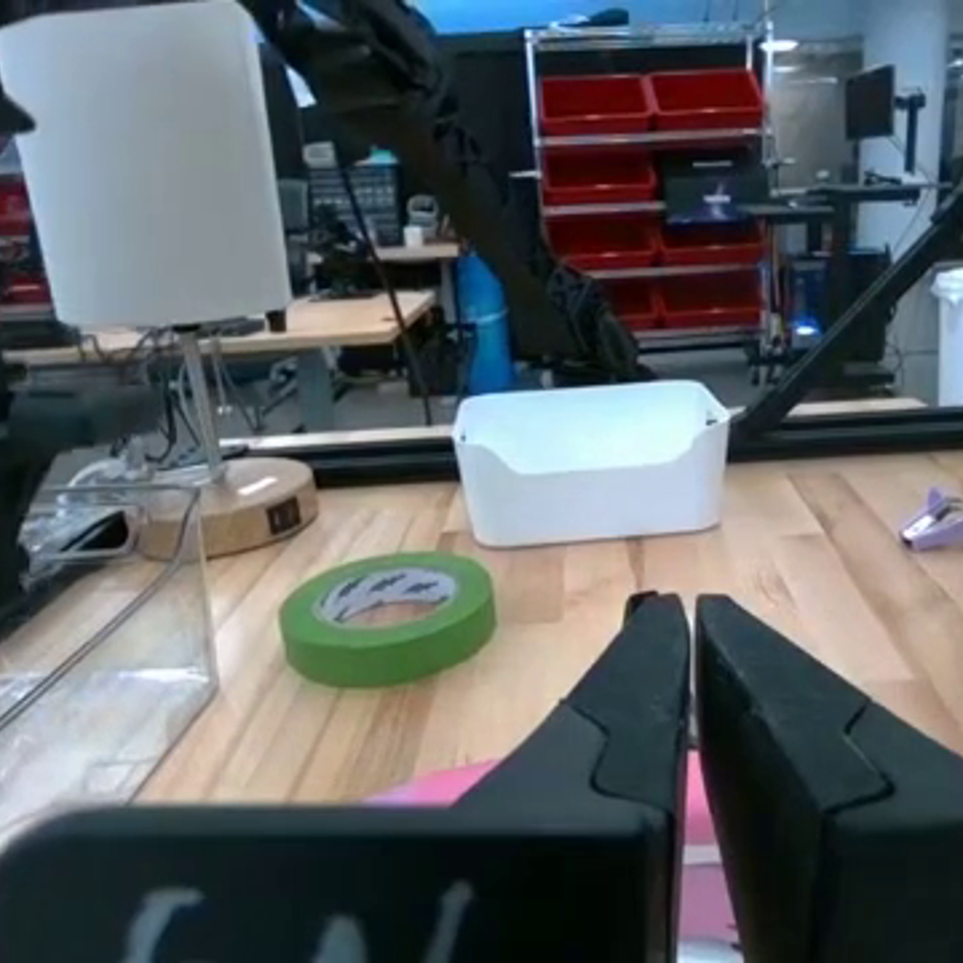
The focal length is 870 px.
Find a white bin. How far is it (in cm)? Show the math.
Location: (568, 477)
Opposite edges: (461, 473), (722, 453)
Span in the image = sqrt((722 - 461)**2 + (473 - 453)**2) = 262 px
Real span ~ 18.2 cm
Distance from the camera = focal length * real span / span in the image = 870 * 18.2 / 262 = 60.4 cm
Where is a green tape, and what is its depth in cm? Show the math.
Location: (354, 656)
Opposite edges: (285, 638), (493, 603)
Span in the image = sqrt((493 - 285)**2 + (638 - 603)**2) = 211 px
Real span ~ 11.2 cm
Distance from the camera = focal length * real span / span in the image = 870 * 11.2 / 211 = 46.2 cm
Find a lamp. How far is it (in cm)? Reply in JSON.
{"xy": [135, 78], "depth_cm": 52.4}
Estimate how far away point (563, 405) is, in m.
0.691
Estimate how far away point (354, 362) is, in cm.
248.1
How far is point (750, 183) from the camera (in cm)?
428.5
